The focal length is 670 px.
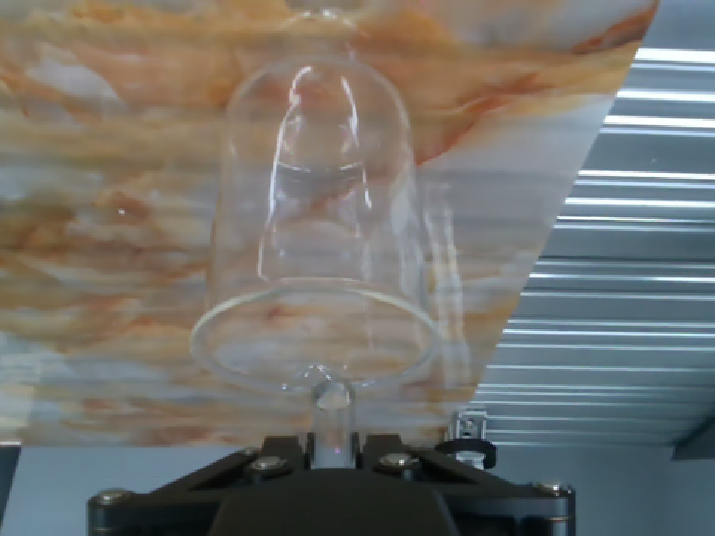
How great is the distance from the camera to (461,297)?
1.529 ft

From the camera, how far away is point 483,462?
668mm

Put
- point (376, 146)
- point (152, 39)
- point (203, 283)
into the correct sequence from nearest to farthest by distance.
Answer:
point (152, 39)
point (376, 146)
point (203, 283)

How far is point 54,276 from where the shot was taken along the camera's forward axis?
16.88 inches

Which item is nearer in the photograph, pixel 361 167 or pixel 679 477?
pixel 361 167

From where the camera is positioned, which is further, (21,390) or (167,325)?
(21,390)

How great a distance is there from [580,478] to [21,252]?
0.68m

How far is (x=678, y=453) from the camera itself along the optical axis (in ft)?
2.50

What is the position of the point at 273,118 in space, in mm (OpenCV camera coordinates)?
(-40, -71, 316)

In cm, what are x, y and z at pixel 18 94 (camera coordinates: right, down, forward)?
(-15.2, -7.8, 30.0)

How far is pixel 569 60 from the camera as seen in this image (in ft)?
0.96

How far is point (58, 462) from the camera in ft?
2.73

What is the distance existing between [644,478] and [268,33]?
751 millimetres

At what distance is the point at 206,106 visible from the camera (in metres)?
0.31

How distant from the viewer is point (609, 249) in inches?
16.62

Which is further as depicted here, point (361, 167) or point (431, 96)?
point (361, 167)

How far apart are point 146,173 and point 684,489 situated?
761 millimetres

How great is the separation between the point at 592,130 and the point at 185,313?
29.4 cm

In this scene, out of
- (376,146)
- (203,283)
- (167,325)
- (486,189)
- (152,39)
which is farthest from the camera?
(167,325)

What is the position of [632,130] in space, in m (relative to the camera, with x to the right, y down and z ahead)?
(0.135, -0.068, 0.334)

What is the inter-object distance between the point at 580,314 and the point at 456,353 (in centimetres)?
10.2

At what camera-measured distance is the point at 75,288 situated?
44.2 centimetres

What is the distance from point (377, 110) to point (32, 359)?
37.3 cm
